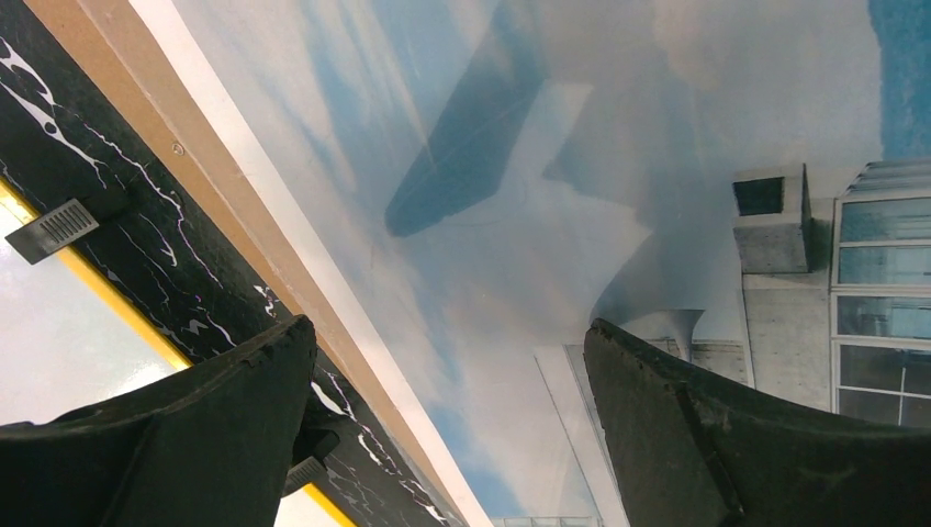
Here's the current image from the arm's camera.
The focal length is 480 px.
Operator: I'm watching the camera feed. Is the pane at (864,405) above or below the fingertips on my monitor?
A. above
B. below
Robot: B. below
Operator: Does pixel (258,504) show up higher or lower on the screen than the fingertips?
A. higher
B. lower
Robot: B. lower
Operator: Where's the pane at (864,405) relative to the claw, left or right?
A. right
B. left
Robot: A. right
